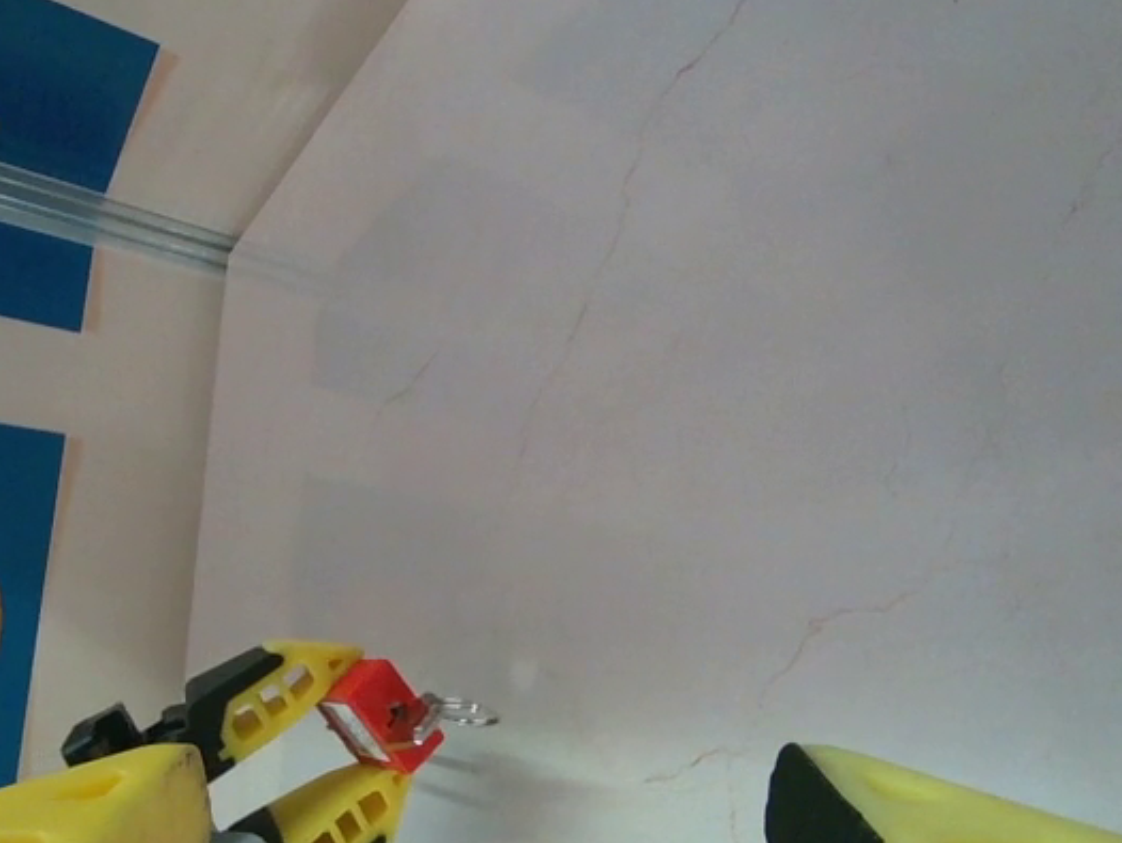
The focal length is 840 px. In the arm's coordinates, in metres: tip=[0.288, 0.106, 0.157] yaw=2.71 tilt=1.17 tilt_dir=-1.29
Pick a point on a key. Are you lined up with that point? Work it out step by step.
Key: pixel (417, 713)
Spot straight below the gripper: (1093, 772)
Gap right in the image ~ -0.188 m
Gap up in the image ~ 0.016 m
Image right, in the arm's axes = (cos(yaw), sin(yaw)) = (cos(2.71), sin(2.71)) = (-0.908, 0.418)
Image up, in the arm's axes = (-sin(yaw), cos(yaw)) = (-0.418, -0.908)
Move = gap right * image right + gap up * image up = -0.188 * (-0.908, 0.418) + 0.016 * (-0.418, -0.908) = (0.164, -0.093) m
New position = tip + move = (0.288, 0.106) + (0.164, -0.093) = (0.452, 0.013) m
Length of the move = sqrt(0.164**2 + (-0.093)**2) = 0.189 m
Lined up (within 0.02 m)? 0.189 >= 0.02, so no
